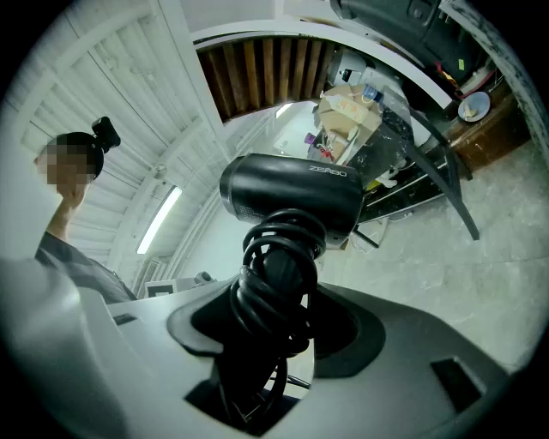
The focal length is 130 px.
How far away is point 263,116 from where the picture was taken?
2750mm

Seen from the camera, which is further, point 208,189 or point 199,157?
point 208,189

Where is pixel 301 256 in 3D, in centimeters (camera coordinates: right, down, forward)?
(2.1, 2.8, 9.2)

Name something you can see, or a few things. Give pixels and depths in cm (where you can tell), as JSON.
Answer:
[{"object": "wound cord", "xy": [255, 302]}, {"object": "hair dryer", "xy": [292, 198], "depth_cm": 10.6}]

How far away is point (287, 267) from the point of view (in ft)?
0.30

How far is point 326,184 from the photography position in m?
0.10

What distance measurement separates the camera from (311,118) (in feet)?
11.39

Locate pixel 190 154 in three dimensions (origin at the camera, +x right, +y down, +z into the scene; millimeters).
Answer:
(-1412, -1090, 1868)

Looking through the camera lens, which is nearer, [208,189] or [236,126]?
[236,126]

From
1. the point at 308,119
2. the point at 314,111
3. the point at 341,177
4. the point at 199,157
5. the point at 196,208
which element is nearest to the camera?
the point at 341,177

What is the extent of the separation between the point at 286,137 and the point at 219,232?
3190 millimetres

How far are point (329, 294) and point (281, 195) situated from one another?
0.273 feet

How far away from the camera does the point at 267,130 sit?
3245 millimetres

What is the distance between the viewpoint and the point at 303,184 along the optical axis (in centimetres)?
10.4

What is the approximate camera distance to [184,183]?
6.780ft

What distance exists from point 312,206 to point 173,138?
7.617 feet

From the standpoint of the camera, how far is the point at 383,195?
2.843 ft

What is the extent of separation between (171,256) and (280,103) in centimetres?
397.6
